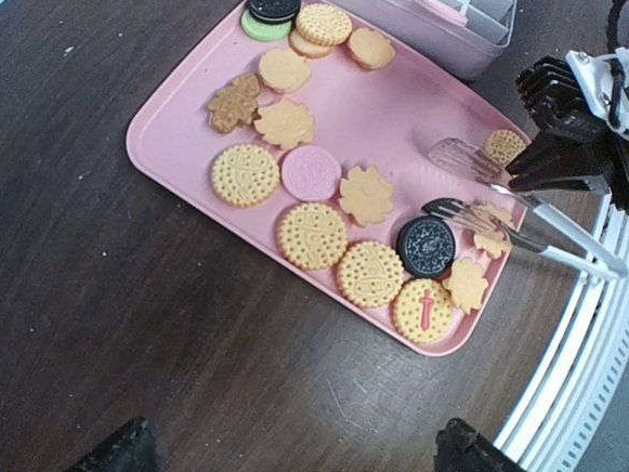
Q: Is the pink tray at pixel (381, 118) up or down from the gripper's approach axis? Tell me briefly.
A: Move the gripper up.
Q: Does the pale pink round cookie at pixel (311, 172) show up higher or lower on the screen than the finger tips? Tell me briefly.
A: In the picture, the pale pink round cookie at pixel (311, 172) appears higher than the finger tips.
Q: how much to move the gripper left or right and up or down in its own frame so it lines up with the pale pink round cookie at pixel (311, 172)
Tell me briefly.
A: Shift 0.4 inches to the right and 1.3 inches up.
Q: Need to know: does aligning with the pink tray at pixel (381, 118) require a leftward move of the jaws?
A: no
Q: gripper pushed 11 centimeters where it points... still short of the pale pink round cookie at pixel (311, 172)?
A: yes
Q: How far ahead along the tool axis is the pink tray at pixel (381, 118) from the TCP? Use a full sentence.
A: Only counting the approach direction, the pink tray at pixel (381, 118) is forward of the fingertip plane by 9.2 inches.
